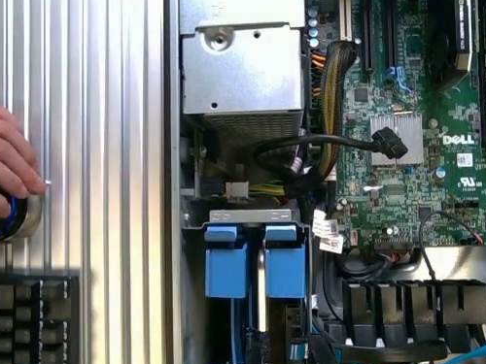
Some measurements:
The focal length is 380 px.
The actual distance between the control knob at pixel <15, 217> and the disk at pixel <262, 291> is close to twenty-eight centimetres.
The segment joining point <324, 217> and the keyboard at pixel <5, 346> has a length of thirty-one centimetres.
Measured from the camera, point <324, 217> is twenty-eight centimetres away.
Point <119, 316> and point <435, 157> are thirty-three centimetres apart.
